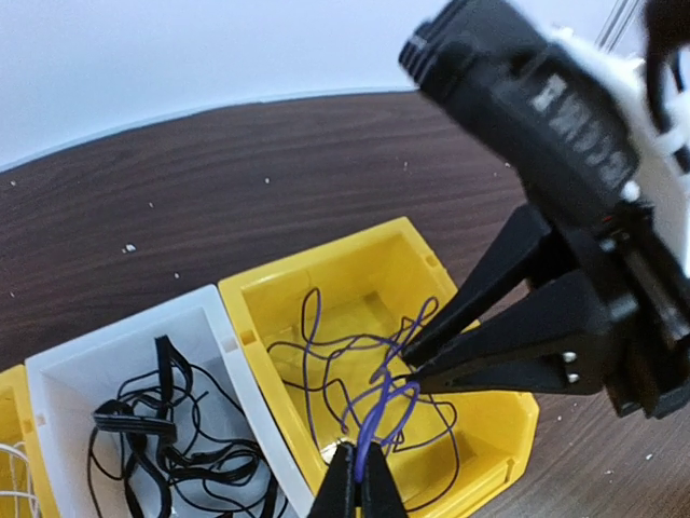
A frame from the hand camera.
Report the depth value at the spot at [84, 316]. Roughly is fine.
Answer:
about 23 centimetres
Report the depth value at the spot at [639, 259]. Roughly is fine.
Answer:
about 8 centimetres
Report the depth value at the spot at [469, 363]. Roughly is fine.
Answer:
about 11 centimetres
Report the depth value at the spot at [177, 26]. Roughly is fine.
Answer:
about 29 centimetres
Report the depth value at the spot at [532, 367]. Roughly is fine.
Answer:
about 13 centimetres
